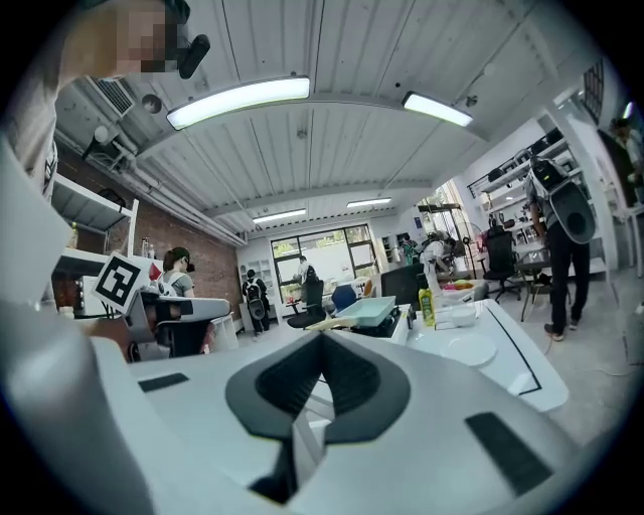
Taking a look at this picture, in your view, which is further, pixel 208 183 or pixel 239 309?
pixel 239 309

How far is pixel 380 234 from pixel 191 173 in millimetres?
4795

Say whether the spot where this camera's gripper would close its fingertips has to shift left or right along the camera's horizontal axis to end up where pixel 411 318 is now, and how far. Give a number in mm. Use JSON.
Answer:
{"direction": "right", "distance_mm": 337}

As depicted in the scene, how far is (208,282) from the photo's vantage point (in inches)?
106.00

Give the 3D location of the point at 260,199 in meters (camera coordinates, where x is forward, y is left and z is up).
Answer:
(2.858, 1.267, 1.128)

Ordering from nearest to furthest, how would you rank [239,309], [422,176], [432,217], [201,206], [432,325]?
[432,325]
[201,206]
[422,176]
[239,309]
[432,217]

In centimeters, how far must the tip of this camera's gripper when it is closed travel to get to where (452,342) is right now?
48.3

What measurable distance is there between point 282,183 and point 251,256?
2.52 m

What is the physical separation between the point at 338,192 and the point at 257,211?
76.86 inches

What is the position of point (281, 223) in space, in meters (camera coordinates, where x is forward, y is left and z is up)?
(4.320, 1.210, 0.919)

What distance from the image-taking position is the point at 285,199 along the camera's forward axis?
291.0 cm

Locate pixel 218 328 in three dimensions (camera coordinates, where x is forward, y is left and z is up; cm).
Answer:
(200.2, 164.7, -116.9)

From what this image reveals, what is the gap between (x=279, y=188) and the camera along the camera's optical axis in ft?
9.08

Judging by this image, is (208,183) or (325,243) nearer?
(208,183)

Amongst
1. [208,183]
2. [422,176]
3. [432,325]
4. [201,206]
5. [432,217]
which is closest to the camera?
[432,325]

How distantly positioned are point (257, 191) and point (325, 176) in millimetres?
1352

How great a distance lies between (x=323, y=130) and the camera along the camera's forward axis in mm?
1663

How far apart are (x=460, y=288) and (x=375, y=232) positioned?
114.48 inches

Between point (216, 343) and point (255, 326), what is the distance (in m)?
1.22

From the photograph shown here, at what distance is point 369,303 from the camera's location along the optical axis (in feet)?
1.99

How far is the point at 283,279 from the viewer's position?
4.24m

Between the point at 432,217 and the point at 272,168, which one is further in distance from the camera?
the point at 432,217

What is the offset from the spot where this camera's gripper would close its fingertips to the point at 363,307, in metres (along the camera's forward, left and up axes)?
(0.503, -0.181, -0.168)

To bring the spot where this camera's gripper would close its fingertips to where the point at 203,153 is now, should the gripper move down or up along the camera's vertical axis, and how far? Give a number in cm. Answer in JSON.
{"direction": "up", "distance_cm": 139.1}

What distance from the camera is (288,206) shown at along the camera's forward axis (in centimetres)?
355.0

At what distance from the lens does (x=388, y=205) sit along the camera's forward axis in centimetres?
448.1

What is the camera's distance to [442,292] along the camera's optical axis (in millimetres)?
2246
